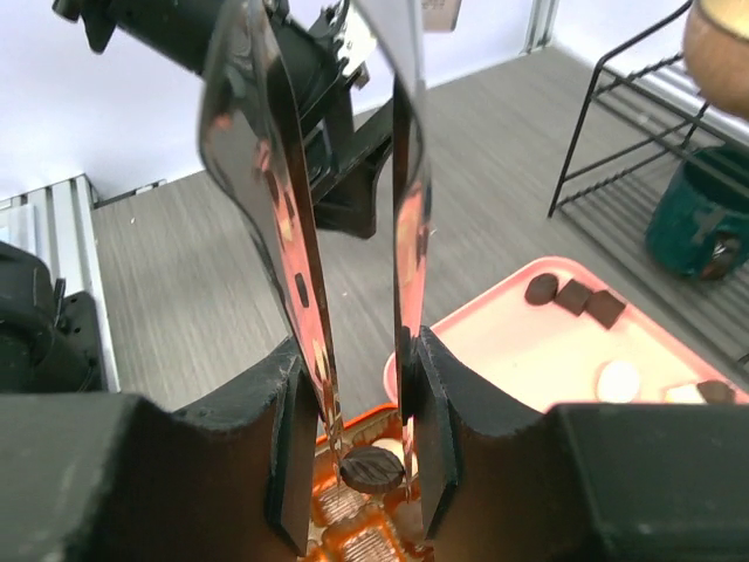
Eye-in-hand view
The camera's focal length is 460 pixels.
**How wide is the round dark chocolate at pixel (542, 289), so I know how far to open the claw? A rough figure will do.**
3 centimeters

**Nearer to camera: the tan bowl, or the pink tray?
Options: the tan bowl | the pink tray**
the tan bowl

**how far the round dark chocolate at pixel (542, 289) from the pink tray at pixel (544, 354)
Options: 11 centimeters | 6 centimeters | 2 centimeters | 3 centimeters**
6 centimeters

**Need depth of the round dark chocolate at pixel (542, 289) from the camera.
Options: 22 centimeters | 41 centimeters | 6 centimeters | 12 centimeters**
41 centimeters

